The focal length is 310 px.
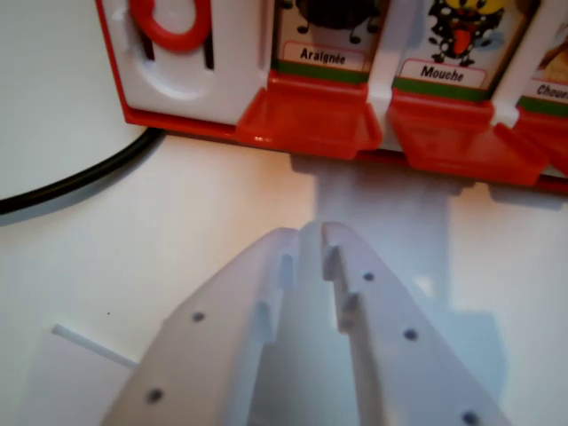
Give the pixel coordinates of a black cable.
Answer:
(80, 177)

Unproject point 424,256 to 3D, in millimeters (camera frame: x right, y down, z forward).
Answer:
(44, 17, 98)

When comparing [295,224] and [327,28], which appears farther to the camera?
[295,224]

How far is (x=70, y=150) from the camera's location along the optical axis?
0.104m

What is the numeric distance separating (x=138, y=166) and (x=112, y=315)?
0.049m

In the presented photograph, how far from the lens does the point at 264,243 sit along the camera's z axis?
75mm

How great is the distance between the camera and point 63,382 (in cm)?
9.8

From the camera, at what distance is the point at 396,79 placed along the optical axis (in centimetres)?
8.2

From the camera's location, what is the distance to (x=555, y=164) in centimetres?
6.3

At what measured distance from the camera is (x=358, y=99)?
78 mm

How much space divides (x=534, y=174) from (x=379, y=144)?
27 millimetres

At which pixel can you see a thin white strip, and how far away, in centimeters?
[93,346], 9.9 centimeters

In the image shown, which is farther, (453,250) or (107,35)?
(453,250)

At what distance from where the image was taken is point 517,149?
63 millimetres

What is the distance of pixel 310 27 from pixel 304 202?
0.164 feet

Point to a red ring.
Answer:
(174, 27)

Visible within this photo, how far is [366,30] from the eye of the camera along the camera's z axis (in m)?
0.076

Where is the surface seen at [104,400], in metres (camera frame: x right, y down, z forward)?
(-0.058, 0.062, 0.097)

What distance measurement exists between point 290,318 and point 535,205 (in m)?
0.086
